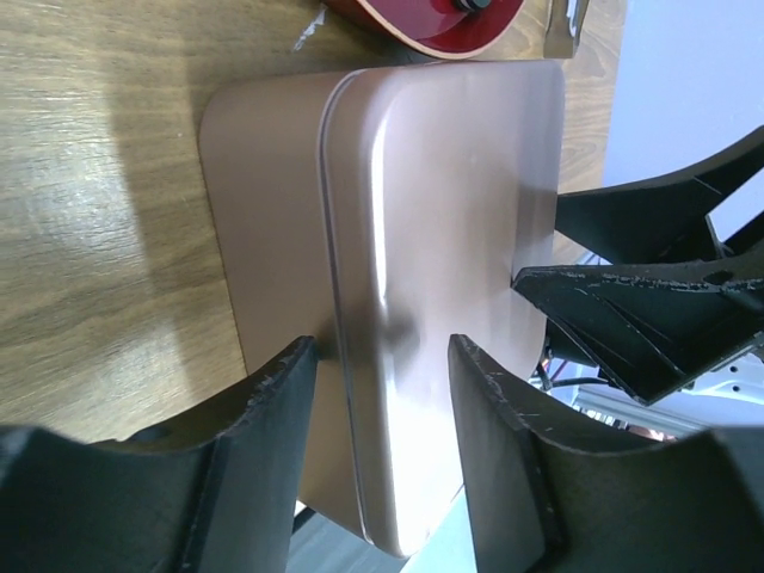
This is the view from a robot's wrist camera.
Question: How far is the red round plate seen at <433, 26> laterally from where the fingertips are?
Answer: right by 2.7 cm

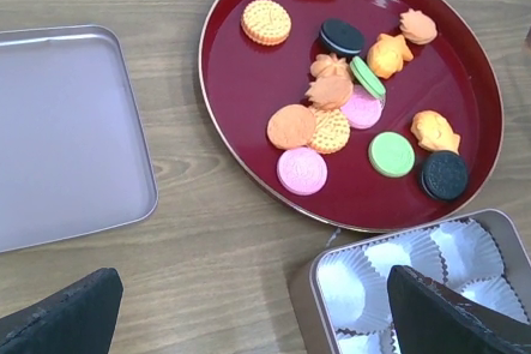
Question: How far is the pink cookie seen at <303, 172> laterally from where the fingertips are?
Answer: right by 4.2 cm

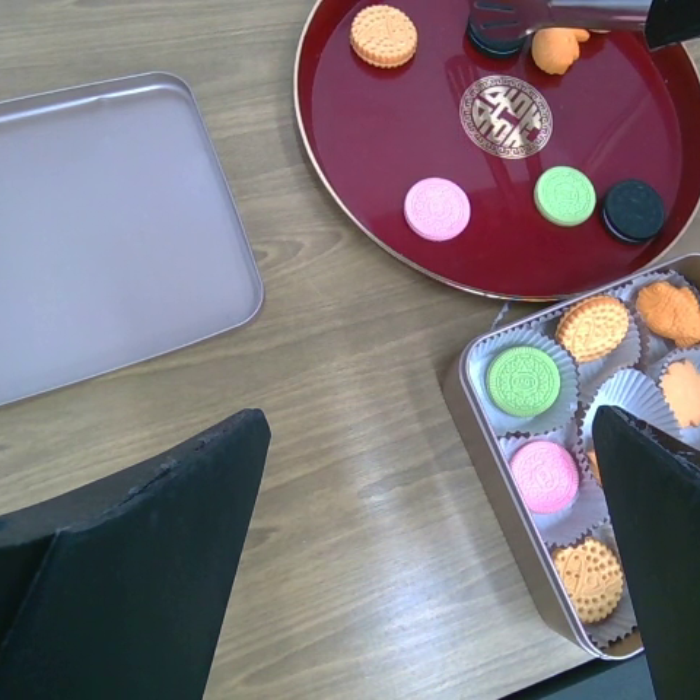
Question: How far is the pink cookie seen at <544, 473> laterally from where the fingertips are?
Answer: right by 6.8 cm

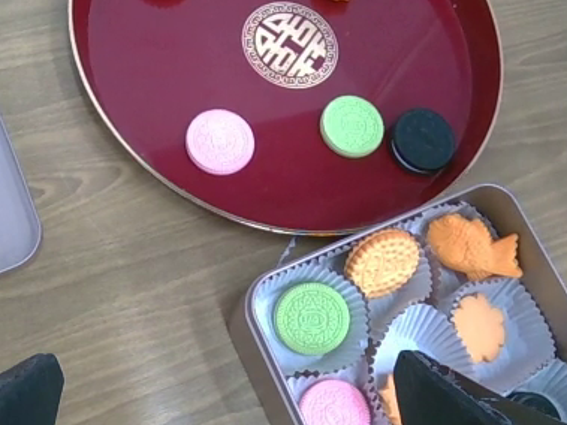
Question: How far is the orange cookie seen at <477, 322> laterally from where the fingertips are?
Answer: right by 15.8 cm

